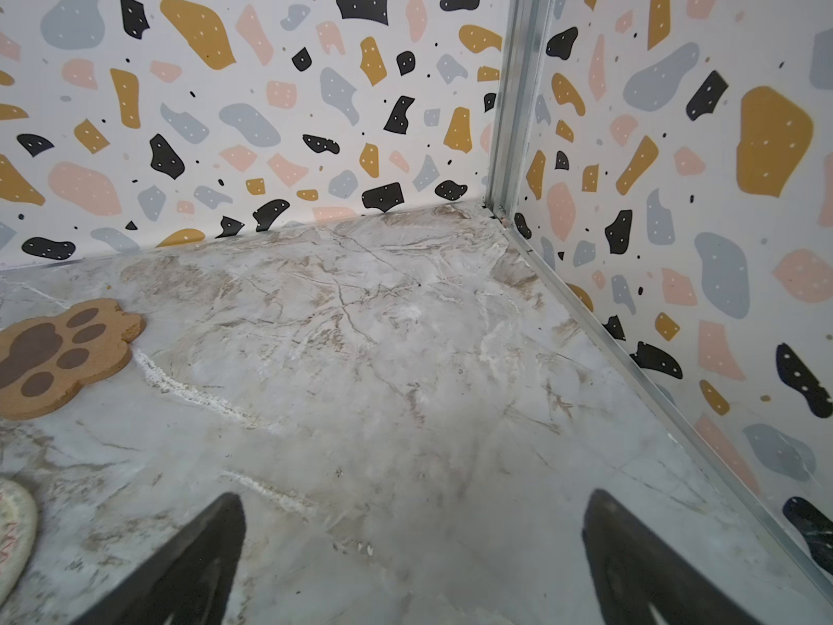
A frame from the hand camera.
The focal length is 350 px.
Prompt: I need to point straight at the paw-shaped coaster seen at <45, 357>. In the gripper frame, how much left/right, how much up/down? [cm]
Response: Move 29.8 cm to the left and 7.3 cm down.

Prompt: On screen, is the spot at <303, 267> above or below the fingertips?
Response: In the photo, the spot at <303, 267> is above the fingertips.

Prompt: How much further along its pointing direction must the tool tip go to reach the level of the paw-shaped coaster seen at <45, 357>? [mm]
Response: 180 mm more.

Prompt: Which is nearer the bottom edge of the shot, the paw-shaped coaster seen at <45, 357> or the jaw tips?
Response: The jaw tips are closer to the bottom edge than the paw-shaped coaster seen at <45, 357>.

